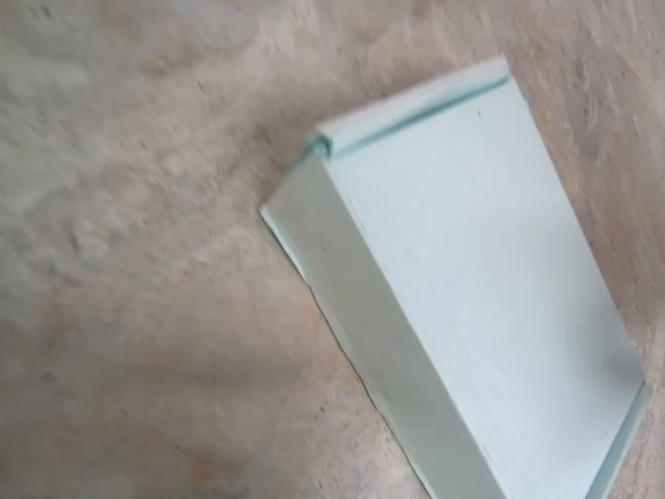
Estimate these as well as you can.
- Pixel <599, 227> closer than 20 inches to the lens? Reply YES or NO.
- YES
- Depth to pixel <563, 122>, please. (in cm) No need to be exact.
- 26 centimetres
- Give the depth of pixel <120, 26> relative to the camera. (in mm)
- 147 millimetres
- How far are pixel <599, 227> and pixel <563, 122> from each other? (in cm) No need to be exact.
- 7 centimetres
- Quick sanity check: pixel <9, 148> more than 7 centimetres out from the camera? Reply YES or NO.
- YES
